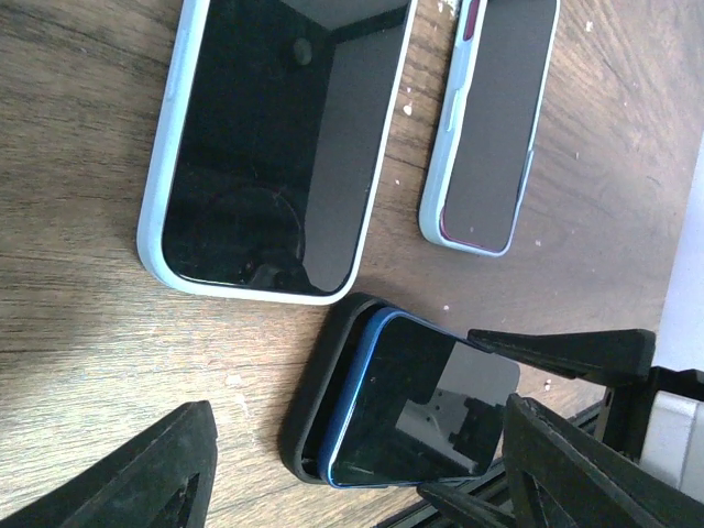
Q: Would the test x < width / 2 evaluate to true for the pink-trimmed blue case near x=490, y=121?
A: no
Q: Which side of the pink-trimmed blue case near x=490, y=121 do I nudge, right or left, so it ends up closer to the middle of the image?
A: right
